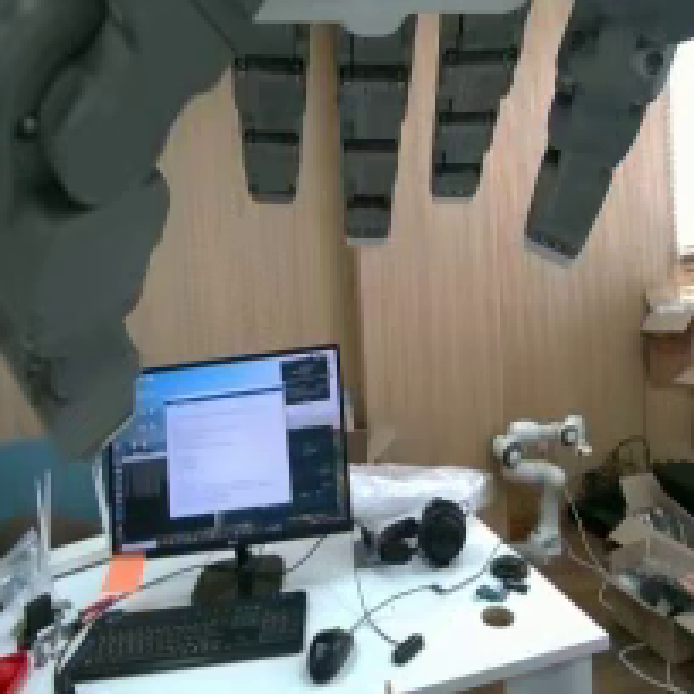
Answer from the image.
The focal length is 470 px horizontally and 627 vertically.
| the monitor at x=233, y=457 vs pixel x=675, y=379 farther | pixel x=675, y=379 |
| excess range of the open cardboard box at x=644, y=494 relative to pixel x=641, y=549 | 0.37 m |
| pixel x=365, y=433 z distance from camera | 2.33 m |
